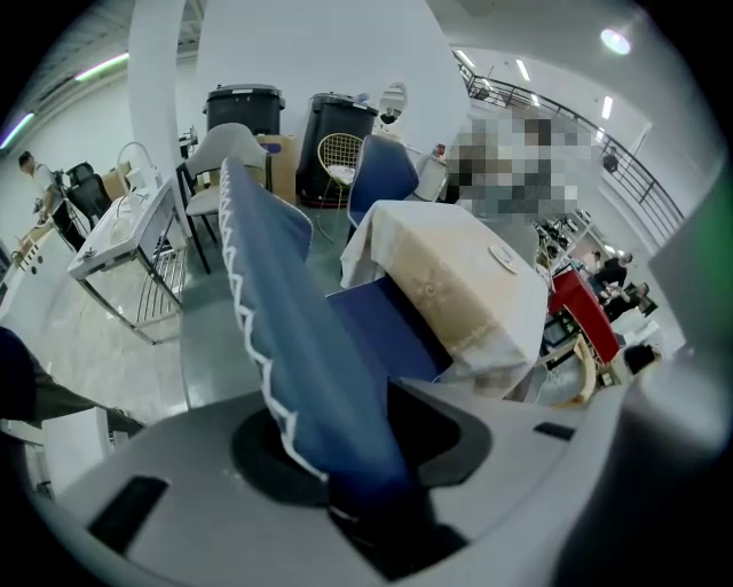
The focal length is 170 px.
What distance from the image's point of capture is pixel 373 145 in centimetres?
67.7

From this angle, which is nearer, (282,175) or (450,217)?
(450,217)

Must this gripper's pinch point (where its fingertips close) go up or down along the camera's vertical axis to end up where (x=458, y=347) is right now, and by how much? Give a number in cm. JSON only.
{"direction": "down", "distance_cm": 8.8}

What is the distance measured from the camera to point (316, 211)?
62.05 inches

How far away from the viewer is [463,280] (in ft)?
1.207

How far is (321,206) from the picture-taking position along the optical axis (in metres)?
1.594

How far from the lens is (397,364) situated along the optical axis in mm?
445

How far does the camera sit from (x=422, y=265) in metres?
0.440

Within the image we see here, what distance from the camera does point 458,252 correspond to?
462 millimetres

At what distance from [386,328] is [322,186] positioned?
154.9 cm

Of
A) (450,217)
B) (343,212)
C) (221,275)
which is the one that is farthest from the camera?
(343,212)

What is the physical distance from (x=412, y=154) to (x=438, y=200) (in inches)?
53.80

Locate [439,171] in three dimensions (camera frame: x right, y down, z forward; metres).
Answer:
(1.284, -2.073, 2.424)

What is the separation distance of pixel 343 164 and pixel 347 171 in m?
0.144

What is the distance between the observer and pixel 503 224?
0.883m

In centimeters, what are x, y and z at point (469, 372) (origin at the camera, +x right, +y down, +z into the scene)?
(27.1, 20.2, 38.0)

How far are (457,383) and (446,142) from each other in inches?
152.64

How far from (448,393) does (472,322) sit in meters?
0.367

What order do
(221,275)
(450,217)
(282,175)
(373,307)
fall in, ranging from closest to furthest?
(373,307), (450,217), (221,275), (282,175)

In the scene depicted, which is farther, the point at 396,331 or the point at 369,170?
the point at 369,170

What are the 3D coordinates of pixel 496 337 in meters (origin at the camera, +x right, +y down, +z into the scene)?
(0.295, 0.098, 0.321)

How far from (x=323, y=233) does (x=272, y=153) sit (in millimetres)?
729

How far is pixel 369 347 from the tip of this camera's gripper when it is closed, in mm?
356

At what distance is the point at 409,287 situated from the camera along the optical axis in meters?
0.498

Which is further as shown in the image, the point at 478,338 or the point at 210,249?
the point at 210,249

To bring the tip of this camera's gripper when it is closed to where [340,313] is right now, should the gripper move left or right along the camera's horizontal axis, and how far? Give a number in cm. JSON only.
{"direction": "left", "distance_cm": 7.4}

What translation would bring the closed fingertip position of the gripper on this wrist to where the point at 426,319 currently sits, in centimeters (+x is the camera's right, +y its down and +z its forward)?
(17.4, 2.1, 36.6)
